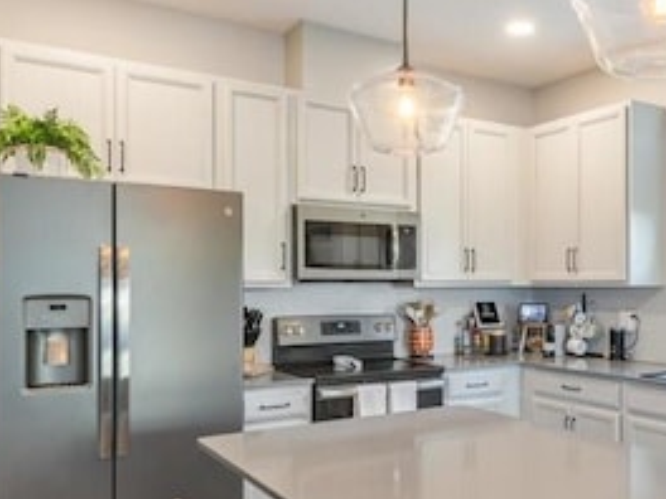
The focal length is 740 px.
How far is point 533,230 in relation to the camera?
15.3ft

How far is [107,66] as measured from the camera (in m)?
3.82

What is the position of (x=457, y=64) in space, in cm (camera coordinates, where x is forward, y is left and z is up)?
(482, -84, 121)

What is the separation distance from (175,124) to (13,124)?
84 centimetres

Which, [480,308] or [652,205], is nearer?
[652,205]

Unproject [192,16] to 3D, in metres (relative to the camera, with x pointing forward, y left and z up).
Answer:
(4.29, 0.69, 1.24)

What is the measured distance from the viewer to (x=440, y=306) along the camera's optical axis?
15.8 ft

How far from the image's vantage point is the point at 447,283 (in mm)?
4532

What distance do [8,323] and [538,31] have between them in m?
2.99

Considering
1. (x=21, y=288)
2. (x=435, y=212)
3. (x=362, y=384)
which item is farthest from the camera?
(x=435, y=212)

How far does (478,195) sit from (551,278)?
0.70m

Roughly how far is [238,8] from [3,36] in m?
1.08

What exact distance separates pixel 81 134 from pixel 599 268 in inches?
106

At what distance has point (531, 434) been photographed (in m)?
2.30

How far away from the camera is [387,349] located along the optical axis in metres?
4.59

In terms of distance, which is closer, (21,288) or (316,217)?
(21,288)

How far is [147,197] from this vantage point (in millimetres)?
3367

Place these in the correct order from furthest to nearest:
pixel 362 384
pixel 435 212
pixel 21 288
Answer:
pixel 435 212
pixel 362 384
pixel 21 288

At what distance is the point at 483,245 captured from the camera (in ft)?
15.1

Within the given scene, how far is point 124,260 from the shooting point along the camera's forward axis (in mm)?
3304

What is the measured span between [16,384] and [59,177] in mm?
841

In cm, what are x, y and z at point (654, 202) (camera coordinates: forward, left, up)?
(399, -186, 28)
